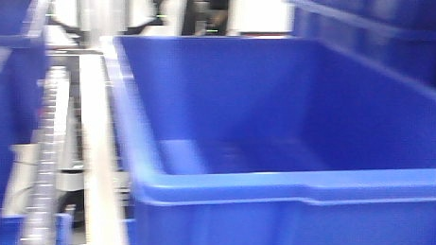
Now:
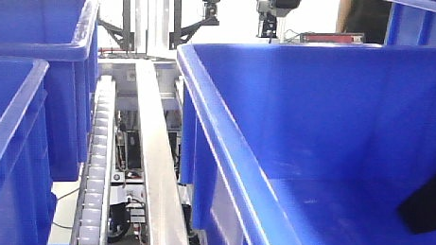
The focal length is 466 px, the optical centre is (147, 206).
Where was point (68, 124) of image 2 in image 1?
[23, 97]
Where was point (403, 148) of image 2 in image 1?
[277, 114]
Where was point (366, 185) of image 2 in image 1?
[251, 143]
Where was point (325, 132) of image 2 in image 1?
[219, 103]
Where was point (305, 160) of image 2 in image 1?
[206, 124]
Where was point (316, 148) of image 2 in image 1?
[213, 115]
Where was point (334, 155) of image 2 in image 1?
[227, 120]
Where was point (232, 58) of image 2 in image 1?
[145, 46]
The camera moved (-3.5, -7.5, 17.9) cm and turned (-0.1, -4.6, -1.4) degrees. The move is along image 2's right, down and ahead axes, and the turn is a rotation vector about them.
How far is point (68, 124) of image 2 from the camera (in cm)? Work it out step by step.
Match in image 1: (23, 97)
Lens distortion: small
Without the rotation = (23, 97) rotated by (0.1, 4.6, 1.4) degrees = (65, 96)
Disparity in y = 96 - 124 = -28 px
Pixels from centre = 96 - 206 = -110 px
Depth = (focal length * move down - pixels from centre * move ahead) / disparity = (466 * (-7.5) - (-110) * 17.9) / (-28) = (-3495 - (-1969)) / (-28) = -1526 / (-28) = 54.5 cm
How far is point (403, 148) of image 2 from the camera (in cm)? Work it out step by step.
Match in image 1: (277, 114)
Lens distortion: small
Without the rotation = (277, 114) rotated by (0.1, 4.6, 1.4) degrees = (321, 114)
Disparity in x = 321 - 403 = -82 px
Pixels from centre = 321 - 147 = 174 px
Depth = (focal length * move right - pixels from centre * move ahead) / disparity = (466 * (-3.5) - 174 * 17.9) / (-82) = (-1631 - 3114.6) / (-82) = -4745.6 / (-82) = 57.9 cm
